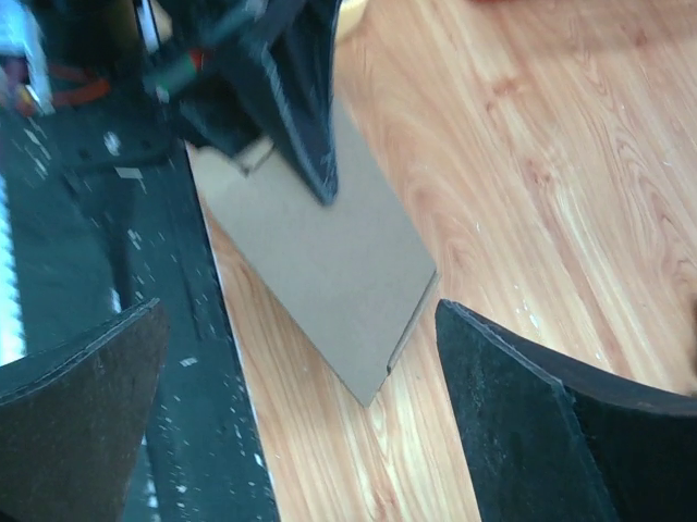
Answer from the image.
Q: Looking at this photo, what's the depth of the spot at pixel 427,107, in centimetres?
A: 39 centimetres
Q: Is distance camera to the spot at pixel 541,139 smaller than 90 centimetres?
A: yes
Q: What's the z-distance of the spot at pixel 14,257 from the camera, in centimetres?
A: 26 centimetres
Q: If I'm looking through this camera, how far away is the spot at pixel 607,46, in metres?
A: 0.48 metres
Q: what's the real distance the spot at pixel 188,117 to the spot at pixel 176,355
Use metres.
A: 0.14 metres
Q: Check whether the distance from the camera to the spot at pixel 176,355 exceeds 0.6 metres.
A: no
